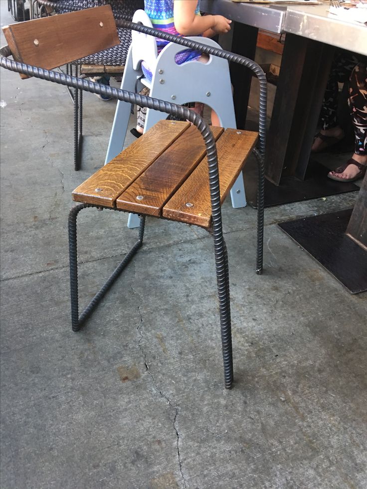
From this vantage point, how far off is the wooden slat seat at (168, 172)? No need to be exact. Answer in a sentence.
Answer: Judging by eye, the wooden slat seat at (168, 172) is 1.8 m from the camera.
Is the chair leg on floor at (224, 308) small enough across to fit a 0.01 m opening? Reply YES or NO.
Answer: NO
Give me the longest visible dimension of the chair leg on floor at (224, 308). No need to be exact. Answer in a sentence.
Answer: The estimated length of the chair leg on floor at (224, 308) is 0.4 m.
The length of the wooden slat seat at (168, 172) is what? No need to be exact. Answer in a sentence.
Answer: The span of the wooden slat seat at (168, 172) along its longest direction is 0.5 m.
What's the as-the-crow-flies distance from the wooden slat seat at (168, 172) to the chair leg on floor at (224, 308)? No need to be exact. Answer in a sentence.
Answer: distance from the wooden slat seat at (168, 172) to the chair leg on floor at (224, 308) is roughly 0.4 m
